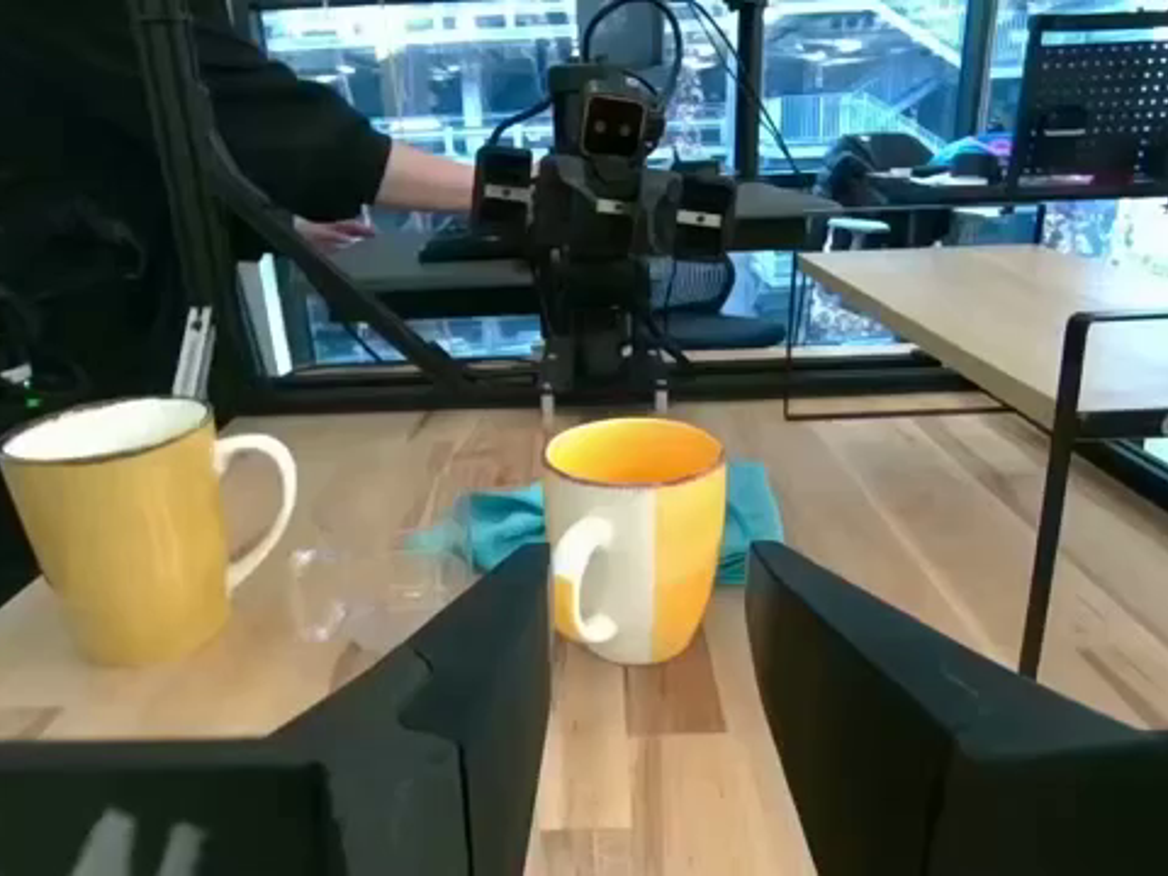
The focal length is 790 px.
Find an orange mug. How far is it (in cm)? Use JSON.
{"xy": [641, 536], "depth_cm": 34.4}
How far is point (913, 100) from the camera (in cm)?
340.9
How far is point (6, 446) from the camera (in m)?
0.37
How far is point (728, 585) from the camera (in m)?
0.45
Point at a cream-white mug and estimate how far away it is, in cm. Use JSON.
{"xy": [135, 521], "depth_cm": 37.6}
